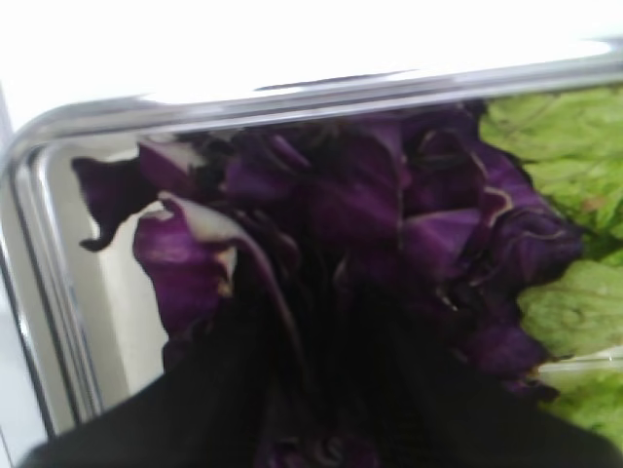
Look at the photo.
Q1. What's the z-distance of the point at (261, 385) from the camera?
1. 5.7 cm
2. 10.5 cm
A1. 2. 10.5 cm

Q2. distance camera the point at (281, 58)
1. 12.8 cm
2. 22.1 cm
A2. 1. 12.8 cm

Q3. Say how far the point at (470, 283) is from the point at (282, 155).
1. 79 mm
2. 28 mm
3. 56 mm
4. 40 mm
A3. 3. 56 mm

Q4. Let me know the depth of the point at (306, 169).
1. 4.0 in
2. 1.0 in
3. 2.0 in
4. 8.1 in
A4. 1. 4.0 in

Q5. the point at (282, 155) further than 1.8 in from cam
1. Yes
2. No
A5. 1. Yes

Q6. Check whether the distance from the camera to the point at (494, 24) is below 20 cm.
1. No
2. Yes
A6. 2. Yes

